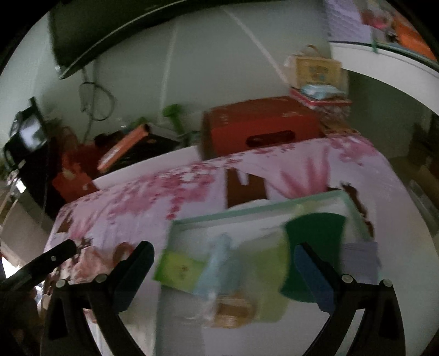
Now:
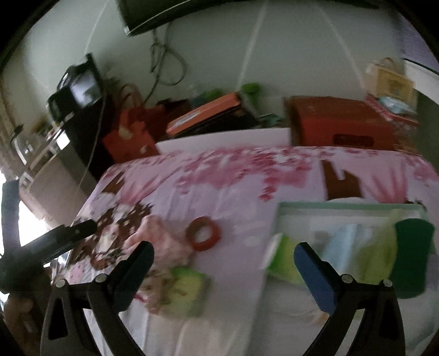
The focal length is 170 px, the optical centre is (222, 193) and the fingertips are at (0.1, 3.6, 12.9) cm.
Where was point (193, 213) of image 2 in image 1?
[119, 240]
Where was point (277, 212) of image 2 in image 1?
[170, 231]
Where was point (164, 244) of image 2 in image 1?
[97, 269]
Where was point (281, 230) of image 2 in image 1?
[176, 247]
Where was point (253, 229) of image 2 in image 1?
[159, 247]
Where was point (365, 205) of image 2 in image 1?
[266, 206]
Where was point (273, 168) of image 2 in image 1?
[180, 187]
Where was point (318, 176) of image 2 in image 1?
[221, 186]
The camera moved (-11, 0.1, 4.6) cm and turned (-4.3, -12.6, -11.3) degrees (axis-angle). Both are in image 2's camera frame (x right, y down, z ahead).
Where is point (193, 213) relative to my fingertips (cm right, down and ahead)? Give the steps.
Same point in image 1: (119, 240)
Lens distortion: too large to triangulate
Depth by eye ≈ 30.8 cm
Right of the camera = (x - centre x) · depth / focal length = (193 - 222) · 30.8 / 170 = -5.3 cm
Down from the camera = (y - centre y) · depth / focal length = (213 - 193) · 30.8 / 170 = 3.6 cm
From the fingertips = (right, down, depth) - fingertips = (-5.3, 3.6, 30.8) - (0.1, 3.6, 12.9) = (-5.4, 0.0, 17.9) cm
Between the fingers? no
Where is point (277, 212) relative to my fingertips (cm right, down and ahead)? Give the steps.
Same point in image 1: (170, 231)
Lens distortion: small
With the camera's turn undone = (170, 231) rotated by (4.3, 12.6, 11.3) degrees = (204, 210)
Disparity in x = 204 - 277 = -73 px
Pixels from centre = 204 - 222 = -18 px
Depth = (focal length · move right - pixels from centre · move ahead) / disparity = (170 · (-11) - (-18) · 4.6) / (-73) = (-1870 - (-82.8)) / (-73) = -1787.2 / (-73) = 24.5 cm
Right of the camera ≈ 8.3 cm
Down from the camera ≈ 2.8 cm
From the fingertips = (right, down, depth) - fingertips = (8.3, 2.8, 24.5) - (0.1, 3.6, 12.9) = (8.2, -0.8, 11.6) cm
Between the fingers? no
